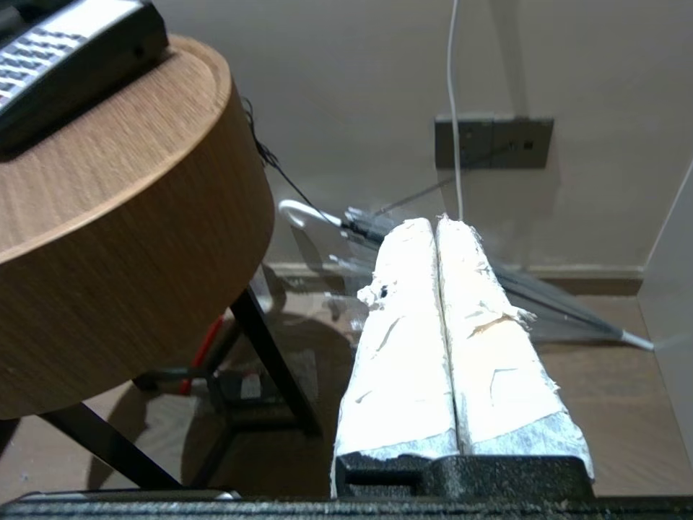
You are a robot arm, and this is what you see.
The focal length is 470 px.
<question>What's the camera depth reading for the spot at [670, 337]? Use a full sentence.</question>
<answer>In camera coordinates, the spot at [670, 337] has a depth of 748 mm.</answer>
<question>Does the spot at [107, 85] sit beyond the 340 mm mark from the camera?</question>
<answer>yes</answer>
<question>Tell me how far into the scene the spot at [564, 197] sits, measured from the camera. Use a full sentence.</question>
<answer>The estimated depth of the spot at [564, 197] from the camera is 764 mm.</answer>
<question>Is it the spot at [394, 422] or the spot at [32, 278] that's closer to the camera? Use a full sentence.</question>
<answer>Between the spot at [394, 422] and the spot at [32, 278], the one that comes first in depth is the spot at [394, 422].</answer>
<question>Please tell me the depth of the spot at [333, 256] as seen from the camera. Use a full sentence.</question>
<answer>The distance from the camera to the spot at [333, 256] is 968 mm.</answer>
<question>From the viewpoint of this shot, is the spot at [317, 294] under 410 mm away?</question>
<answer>no</answer>
